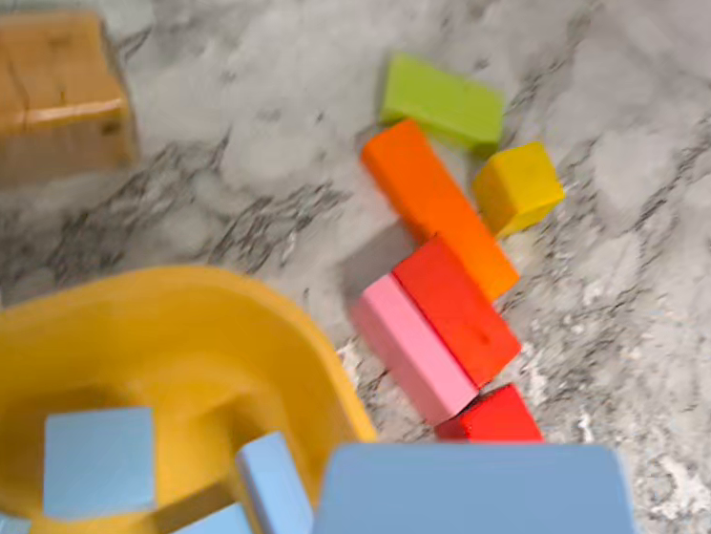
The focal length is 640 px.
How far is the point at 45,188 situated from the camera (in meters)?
0.27

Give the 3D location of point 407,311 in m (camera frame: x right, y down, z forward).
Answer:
(0.023, 0.018, 0.253)

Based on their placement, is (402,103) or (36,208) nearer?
(36,208)

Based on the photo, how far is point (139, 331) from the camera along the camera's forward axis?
0.22 m

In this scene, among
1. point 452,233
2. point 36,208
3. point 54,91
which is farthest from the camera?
point 452,233

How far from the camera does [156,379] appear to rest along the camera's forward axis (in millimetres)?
244

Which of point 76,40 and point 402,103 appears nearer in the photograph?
point 76,40

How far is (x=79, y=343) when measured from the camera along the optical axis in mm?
209

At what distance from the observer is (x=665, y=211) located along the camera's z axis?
34.1cm

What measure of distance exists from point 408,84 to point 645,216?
14.7 cm

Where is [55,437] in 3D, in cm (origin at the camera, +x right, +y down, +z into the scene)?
(-8.9, 5.0, 20.8)

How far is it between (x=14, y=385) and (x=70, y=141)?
0.08 metres

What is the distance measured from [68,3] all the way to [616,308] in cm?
27.7

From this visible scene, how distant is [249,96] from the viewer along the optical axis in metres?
0.30

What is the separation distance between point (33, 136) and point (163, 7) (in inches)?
3.81

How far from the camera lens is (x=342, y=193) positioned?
0.969ft

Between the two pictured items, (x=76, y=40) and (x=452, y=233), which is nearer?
(x=76, y=40)

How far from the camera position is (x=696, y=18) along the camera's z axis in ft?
1.31

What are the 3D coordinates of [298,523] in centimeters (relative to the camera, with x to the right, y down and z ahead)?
(-1.8, 8.2, 21.7)

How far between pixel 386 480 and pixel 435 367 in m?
0.19

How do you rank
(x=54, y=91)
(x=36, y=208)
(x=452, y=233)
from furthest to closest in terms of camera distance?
(x=452, y=233) → (x=36, y=208) → (x=54, y=91)

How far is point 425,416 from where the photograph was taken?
0.26m

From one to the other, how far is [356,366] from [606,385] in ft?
0.41
